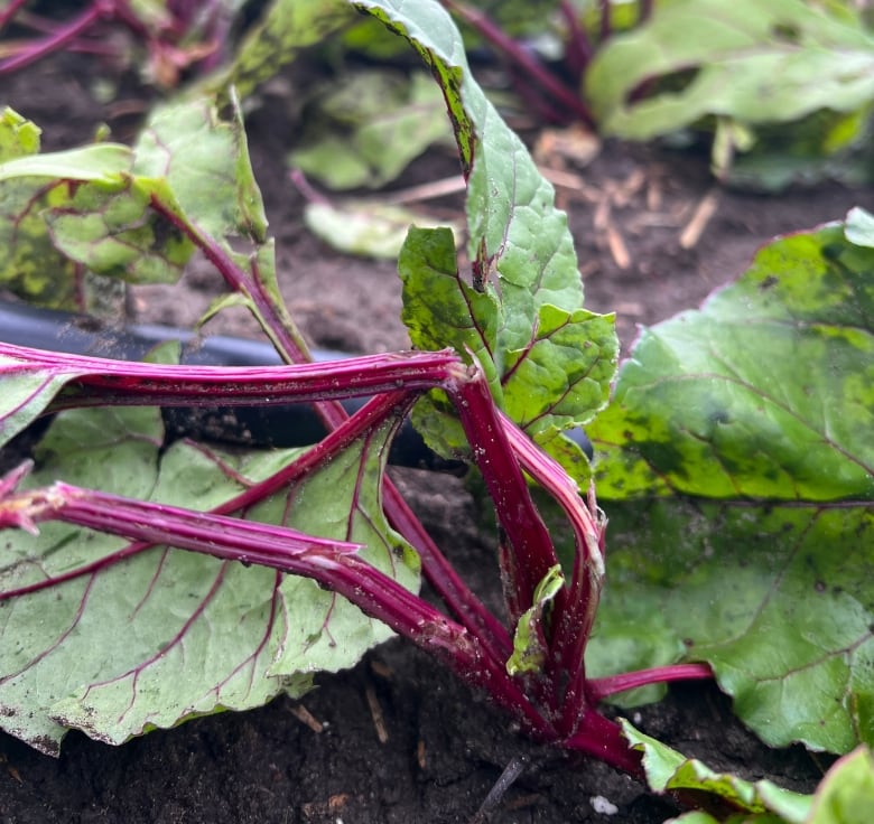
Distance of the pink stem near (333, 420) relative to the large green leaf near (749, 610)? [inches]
Approximately 4.8 in

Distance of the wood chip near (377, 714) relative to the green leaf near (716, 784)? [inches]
Approximately 3.9 in

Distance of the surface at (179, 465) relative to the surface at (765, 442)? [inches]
Approximately 6.2 in

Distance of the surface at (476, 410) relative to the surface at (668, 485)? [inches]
Approximately 3.2 in

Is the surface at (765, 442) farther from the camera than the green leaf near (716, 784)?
Yes

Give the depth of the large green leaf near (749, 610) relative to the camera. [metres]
Approximately 0.332 m

